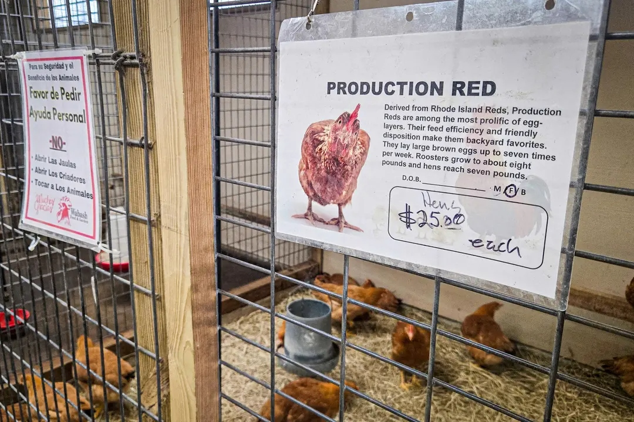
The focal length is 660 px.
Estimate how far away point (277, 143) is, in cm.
77.9
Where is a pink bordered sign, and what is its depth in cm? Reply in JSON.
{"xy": [60, 149], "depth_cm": 96.2}
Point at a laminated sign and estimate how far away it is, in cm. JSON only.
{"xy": [432, 147], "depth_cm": 65.0}
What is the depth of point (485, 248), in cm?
64.0
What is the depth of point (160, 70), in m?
0.842
